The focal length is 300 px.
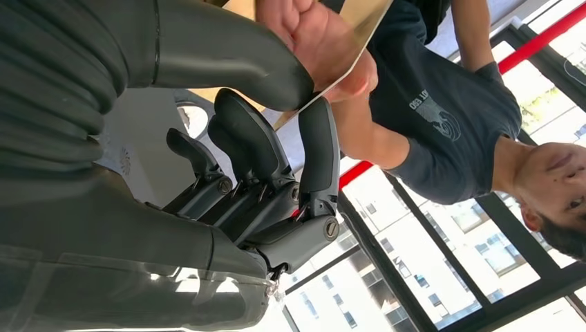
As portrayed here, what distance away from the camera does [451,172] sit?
2.028 ft

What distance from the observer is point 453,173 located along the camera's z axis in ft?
2.03
